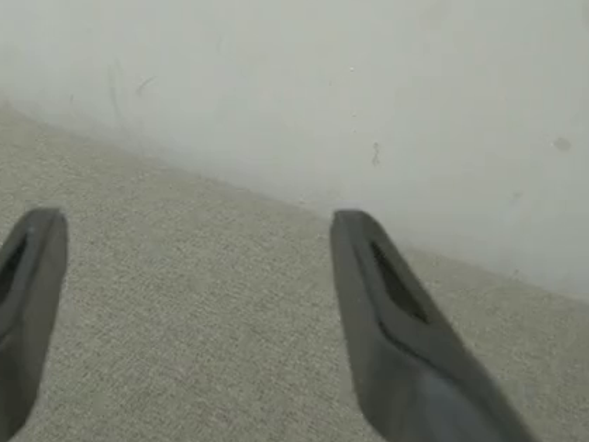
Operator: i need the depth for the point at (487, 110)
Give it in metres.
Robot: About 0.493 m.
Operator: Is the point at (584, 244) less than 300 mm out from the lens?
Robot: No.
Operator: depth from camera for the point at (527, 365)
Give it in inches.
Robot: About 13.6 in.
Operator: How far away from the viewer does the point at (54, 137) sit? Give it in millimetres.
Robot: About 510 mm.
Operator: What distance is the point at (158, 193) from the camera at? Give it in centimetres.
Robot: About 44.3 cm.
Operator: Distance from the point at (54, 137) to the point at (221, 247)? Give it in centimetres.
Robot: About 19.7 cm.
